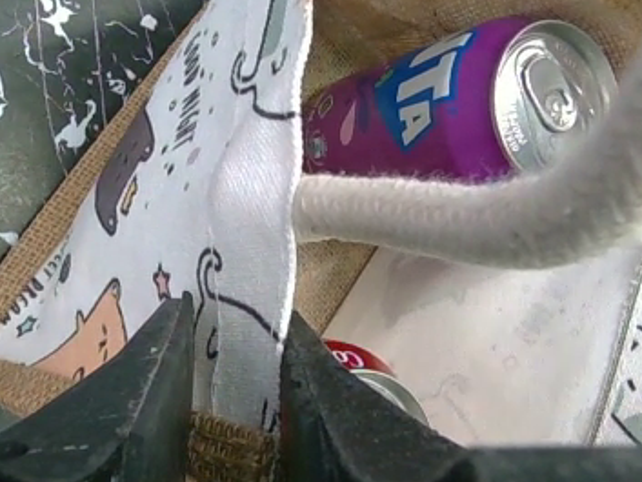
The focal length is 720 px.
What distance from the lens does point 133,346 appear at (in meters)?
0.113

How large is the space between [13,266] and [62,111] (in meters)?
0.061

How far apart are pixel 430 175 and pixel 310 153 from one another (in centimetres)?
7.3

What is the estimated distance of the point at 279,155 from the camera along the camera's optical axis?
5.02 inches

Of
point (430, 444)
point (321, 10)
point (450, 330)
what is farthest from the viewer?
point (321, 10)

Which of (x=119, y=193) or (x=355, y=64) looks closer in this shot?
(x=119, y=193)

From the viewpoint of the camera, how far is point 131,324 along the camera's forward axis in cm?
16.7

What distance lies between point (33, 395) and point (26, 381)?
0.048 feet

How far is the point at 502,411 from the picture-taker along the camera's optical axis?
238mm

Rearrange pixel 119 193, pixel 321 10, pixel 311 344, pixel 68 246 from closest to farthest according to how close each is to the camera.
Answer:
pixel 311 344 < pixel 119 193 < pixel 68 246 < pixel 321 10

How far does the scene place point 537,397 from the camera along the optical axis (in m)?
0.232

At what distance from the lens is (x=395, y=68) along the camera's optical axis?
0.259m

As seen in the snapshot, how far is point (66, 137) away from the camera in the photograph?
0.862 feet

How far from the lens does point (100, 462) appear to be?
0.067 m

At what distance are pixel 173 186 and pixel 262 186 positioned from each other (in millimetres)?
45

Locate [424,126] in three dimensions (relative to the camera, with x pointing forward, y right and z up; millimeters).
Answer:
(233, 33, 37)

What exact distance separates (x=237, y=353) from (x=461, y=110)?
12.5 centimetres

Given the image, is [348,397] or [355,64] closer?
[348,397]

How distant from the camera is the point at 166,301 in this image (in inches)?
5.62

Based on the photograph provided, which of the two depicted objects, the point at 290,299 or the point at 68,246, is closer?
the point at 290,299

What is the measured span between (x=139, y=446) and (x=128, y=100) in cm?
21.8

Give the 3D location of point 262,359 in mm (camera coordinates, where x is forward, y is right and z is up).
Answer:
(123, -10, -20)

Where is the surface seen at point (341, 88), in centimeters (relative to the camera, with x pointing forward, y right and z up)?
(28.9, 0.8, 6.2)
